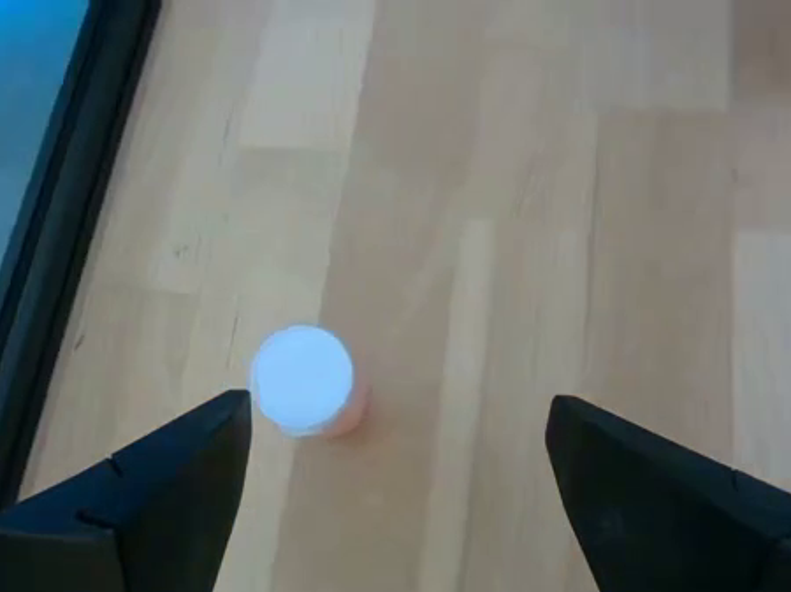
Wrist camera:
What width must the gripper clear to close on the white cap? Answer in centimeters. approximately 2.7 cm
depth of the white cap
Answer in centimeters. approximately 14.0 cm
